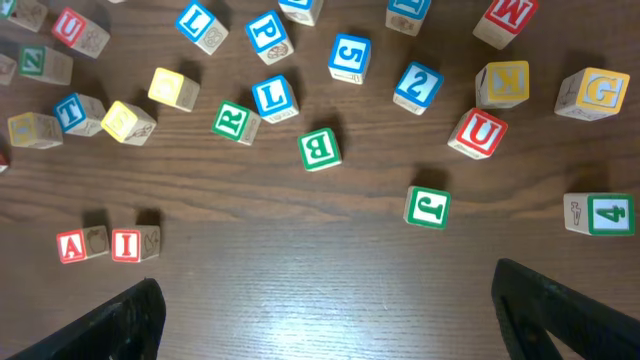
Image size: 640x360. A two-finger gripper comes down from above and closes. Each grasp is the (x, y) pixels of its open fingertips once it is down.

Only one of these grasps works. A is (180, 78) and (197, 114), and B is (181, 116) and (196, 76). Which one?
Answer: B

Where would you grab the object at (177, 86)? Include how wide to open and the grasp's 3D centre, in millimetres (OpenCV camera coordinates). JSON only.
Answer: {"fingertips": [[172, 116], [186, 69]], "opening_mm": 47, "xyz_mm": [-136, -84, 320]}

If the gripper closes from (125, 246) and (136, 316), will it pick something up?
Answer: No

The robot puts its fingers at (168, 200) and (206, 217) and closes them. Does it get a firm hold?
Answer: No

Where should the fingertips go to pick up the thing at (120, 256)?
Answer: [[140, 268], [144, 212]]

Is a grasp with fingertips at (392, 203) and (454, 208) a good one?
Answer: Yes

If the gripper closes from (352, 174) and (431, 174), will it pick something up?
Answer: No

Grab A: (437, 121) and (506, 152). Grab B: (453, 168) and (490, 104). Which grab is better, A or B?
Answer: A

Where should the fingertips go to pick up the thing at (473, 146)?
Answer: [[443, 121], [500, 151]]

